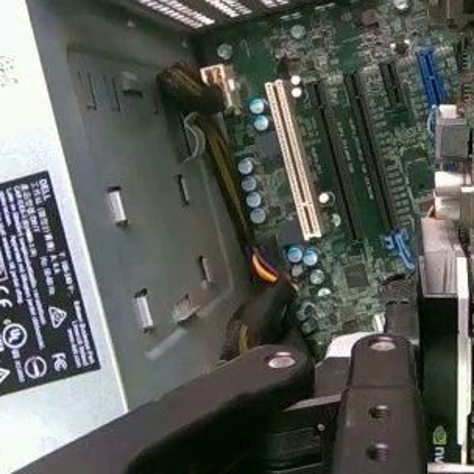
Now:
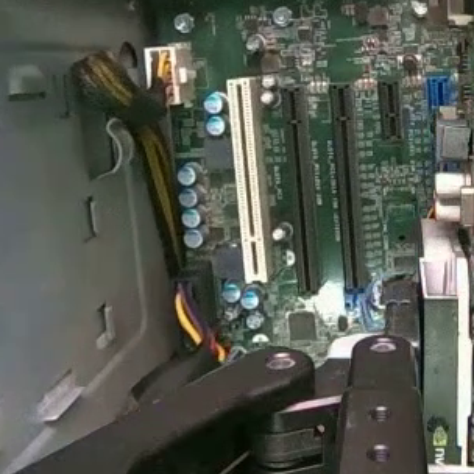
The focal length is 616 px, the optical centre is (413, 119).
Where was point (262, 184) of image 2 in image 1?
[305, 163]
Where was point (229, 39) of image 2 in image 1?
[261, 56]
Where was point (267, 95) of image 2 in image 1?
[297, 91]
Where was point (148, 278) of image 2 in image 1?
[229, 248]
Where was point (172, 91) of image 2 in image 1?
[225, 97]
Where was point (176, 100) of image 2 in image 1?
[229, 105]
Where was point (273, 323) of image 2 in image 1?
[332, 277]
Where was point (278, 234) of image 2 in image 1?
[324, 200]
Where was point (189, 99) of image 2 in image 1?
[238, 106]
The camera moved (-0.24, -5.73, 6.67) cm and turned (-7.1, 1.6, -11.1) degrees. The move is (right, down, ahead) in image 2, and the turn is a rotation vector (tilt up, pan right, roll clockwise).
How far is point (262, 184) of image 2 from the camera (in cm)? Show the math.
In image 1: (305, 163)
Lens distortion: small
Corrected for the turn = (305, 163) rotated by (7.1, -1.6, 11.1) degrees = (288, 64)
Shift in y = 64 - 184 = -120 px
Pixels from centre = 64 - 119 = -55 px
Depth = (focal length * move down - pixels from centre * move ahead) / shift = (616 * (-5.73) - (-55) * 6.67) / (-120) = (-3529.68 - (-366.85)) / (-120) = -3162.83 / (-120) = 26.4 cm
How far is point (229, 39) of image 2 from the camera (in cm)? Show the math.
In image 1: (261, 56)
Lens distortion: small
Corrected for the turn = (261, 56) rotated by (7.1, -1.6, 11.1) degrees = (262, -54)
Shift in y = -54 - 39 = -93 px
Pixels from centre = -54 - 119 = -173 px
Depth = (focal length * move down - pixels from centre * move ahead) / shift = (616 * (-5.73) - (-173) * 6.67) / (-93) = (-3529.68 - (-1153.91)) / (-93) = -2375.77 / (-93) = 25.5 cm
